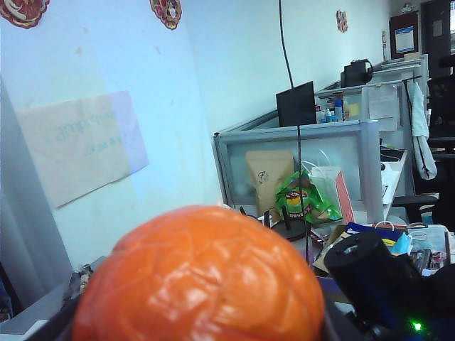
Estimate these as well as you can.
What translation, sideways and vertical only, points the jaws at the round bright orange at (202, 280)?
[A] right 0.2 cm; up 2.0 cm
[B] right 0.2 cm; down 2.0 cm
A
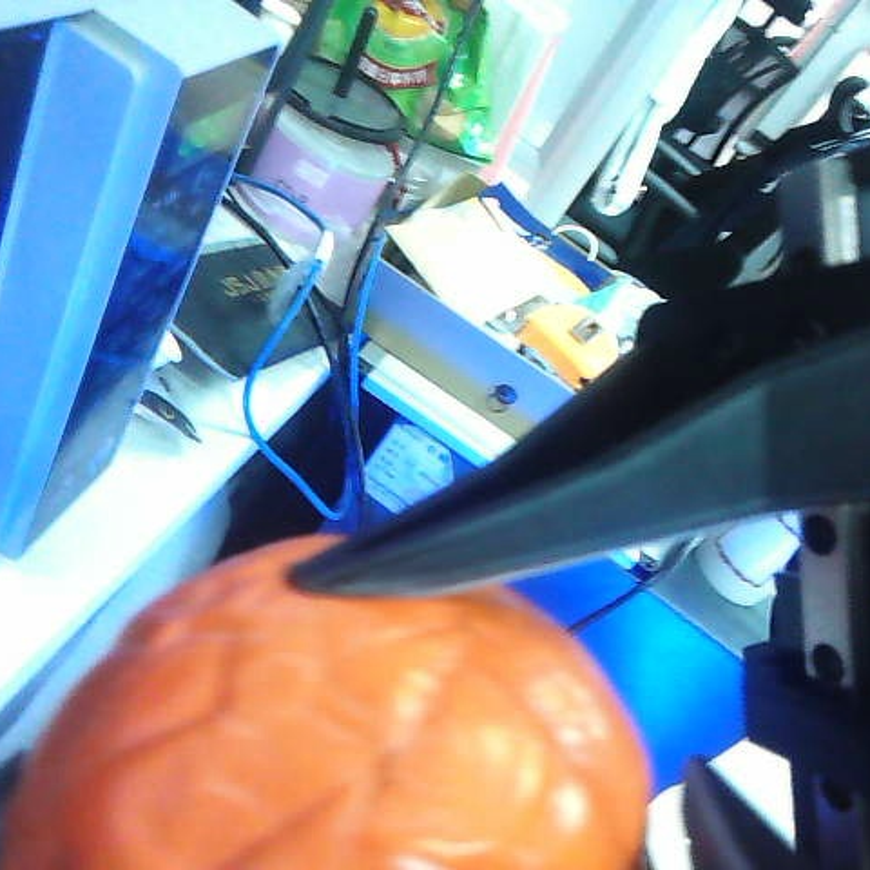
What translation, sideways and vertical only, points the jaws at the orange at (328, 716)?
Left 0.1 cm; up 1.9 cm.
